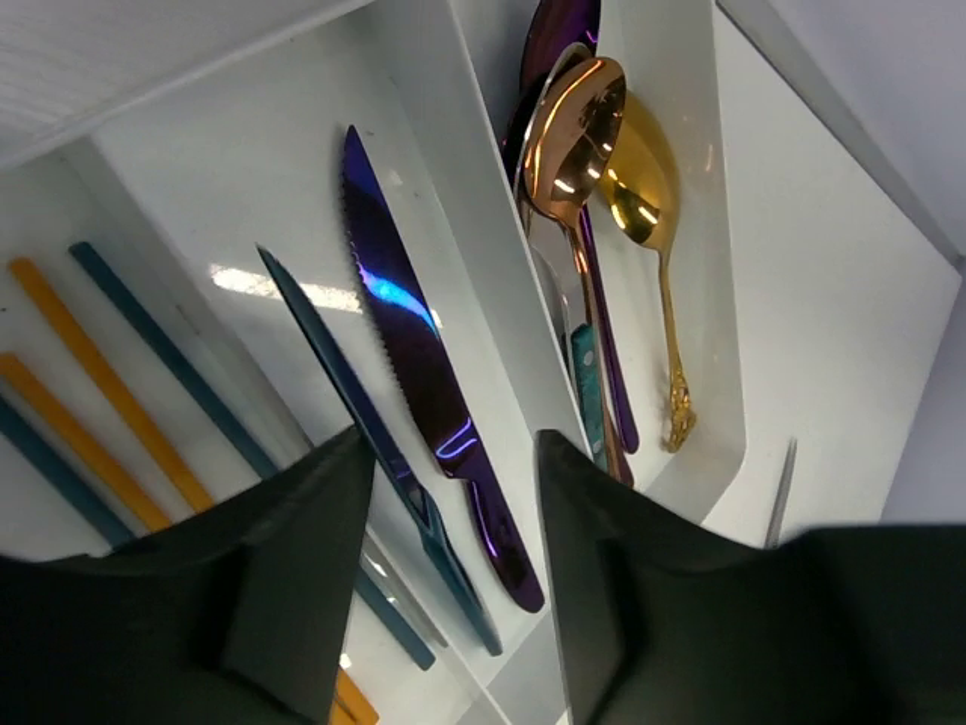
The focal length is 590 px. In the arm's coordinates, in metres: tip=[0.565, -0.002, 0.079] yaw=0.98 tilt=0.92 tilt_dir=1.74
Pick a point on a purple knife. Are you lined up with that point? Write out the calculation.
Purple knife: pixel (397, 305)
Going straight down, the gripper lands at: (367, 399)
Error right in the image ≈ 0.011 m
Error up in the image ≈ 0.027 m
Image right, in the arm's axes = (cos(yaw), sin(yaw)) = (cos(0.98), sin(0.98)) = (0.557, 0.830)
Image up, in the arm's axes = (-sin(yaw), cos(yaw)) = (-0.830, 0.557)
Move = error right × image right + error up × image up = 0.011 × (0.557, 0.830) + 0.027 × (-0.830, 0.557) = (-0.016, 0.024) m
Goal = tip + move = (0.565, -0.002) + (-0.016, 0.024) = (0.549, 0.022) m
Length of the move = √((-0.016)² + 0.024²) = 0.029 m
Lined up (within 0.02 m)? 0.029 ≥ 0.02, so no
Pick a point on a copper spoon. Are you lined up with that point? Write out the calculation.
Copper spoon: pixel (575, 129)
Going straight down, the gripper lands at: (367, 399)
Error right in the image ≈ 0.060 m
Error up in the image ≈ 0.078 m
Image right, in the arm's axes = (cos(yaw), sin(yaw)) = (cos(0.98), sin(0.98)) = (0.557, 0.830)
Image up, in the arm's axes = (-sin(yaw), cos(yaw)) = (-0.830, 0.557)
Move = error right × image right + error up × image up = 0.060 × (0.557, 0.830) + 0.078 × (-0.830, 0.557) = (-0.031, 0.093) m
Goal = tip + move = (0.565, -0.002) + (-0.031, 0.093) = (0.534, 0.091) m
Length of the move = √((-0.031)² + 0.093²) = 0.098 m
Lined up (within 0.02 m)? 0.098 ≥ 0.02, so no
